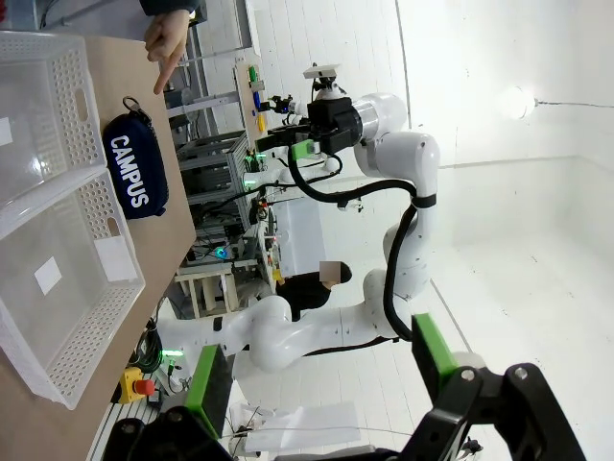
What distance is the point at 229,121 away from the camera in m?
4.343

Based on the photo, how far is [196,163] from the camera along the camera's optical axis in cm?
236.2

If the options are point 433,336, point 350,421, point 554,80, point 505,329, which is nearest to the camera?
point 433,336

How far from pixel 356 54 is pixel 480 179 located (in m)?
2.234

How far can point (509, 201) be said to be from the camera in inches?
167.21

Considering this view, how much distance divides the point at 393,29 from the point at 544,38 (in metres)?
2.076

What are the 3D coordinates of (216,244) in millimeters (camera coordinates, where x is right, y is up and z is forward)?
(-750, -68, 2802)

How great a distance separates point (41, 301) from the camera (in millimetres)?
367

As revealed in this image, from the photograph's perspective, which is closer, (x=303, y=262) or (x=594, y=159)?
(x=303, y=262)

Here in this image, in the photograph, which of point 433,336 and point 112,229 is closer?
point 433,336

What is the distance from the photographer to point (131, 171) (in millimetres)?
606

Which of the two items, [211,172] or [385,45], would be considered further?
[385,45]

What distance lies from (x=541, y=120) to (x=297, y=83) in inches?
126.94

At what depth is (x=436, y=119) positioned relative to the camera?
3880mm

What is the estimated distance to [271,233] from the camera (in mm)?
2796

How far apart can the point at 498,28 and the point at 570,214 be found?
2.884 m

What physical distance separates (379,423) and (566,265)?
3124 millimetres

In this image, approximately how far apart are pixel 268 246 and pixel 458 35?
3307 mm

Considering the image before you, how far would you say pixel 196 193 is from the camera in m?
2.585

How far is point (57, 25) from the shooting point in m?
0.847

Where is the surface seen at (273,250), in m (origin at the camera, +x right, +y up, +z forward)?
(-0.259, -0.108, 2.675)

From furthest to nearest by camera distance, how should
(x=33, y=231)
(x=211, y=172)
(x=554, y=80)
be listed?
1. (x=554, y=80)
2. (x=211, y=172)
3. (x=33, y=231)

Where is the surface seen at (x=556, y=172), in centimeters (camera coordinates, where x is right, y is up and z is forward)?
(351.8, 89.9, 397.7)
